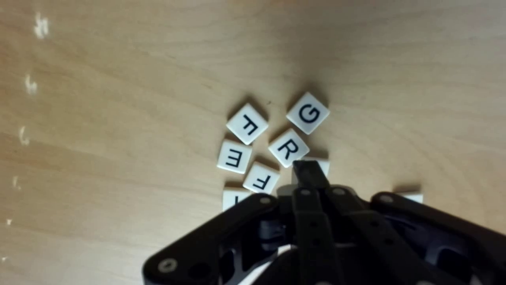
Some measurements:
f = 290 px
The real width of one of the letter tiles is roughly 1.9 centimetres.
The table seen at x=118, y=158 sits 18.5 centimetres from the camera.
